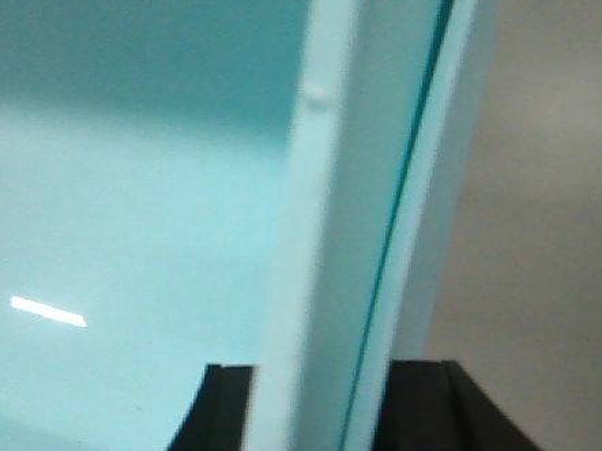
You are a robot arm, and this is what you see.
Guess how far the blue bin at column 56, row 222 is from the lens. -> 21.6 cm
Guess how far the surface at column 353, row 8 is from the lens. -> 6.5 cm
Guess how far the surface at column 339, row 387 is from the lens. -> 9.1 cm
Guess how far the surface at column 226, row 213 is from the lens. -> 21.2 cm
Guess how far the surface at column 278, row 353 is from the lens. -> 7.2 cm
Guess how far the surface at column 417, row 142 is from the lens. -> 11.7 cm
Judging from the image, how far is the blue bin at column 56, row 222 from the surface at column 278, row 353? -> 16.4 cm
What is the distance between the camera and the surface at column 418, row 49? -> 10.8 cm
